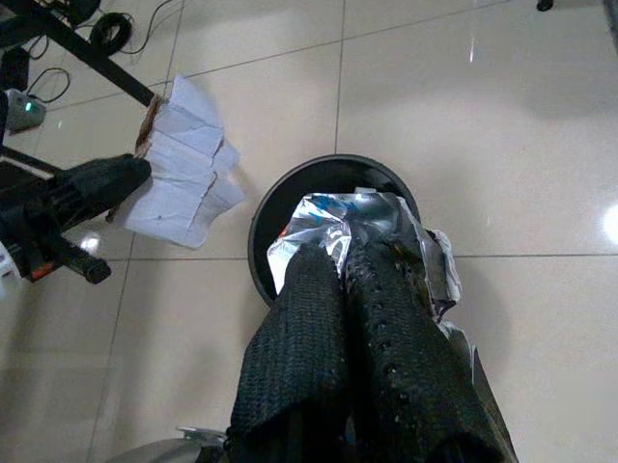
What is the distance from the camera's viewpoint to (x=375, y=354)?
61 millimetres

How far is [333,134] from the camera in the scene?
871 millimetres

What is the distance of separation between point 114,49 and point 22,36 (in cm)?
75.0

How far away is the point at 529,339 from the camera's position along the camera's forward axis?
0.616 metres

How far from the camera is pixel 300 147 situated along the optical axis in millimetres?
893

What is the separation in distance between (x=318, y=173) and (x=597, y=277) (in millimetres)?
467

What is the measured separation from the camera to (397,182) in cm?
53.3

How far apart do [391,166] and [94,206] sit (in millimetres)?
592

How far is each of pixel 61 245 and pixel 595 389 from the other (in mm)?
703

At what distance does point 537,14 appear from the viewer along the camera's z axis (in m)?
0.773

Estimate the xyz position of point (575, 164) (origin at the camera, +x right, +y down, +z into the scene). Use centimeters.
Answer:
(45.8, -10.9, 67.0)

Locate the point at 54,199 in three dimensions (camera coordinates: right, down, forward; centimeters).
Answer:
(-20.9, -2.4, 31.8)

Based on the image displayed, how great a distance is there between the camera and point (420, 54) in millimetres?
849

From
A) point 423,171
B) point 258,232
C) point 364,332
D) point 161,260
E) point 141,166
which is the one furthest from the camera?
point 161,260

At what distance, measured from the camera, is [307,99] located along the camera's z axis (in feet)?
3.030

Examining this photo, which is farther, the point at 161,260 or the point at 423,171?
the point at 161,260

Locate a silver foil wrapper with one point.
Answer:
(372, 225)

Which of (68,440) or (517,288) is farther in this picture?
(68,440)
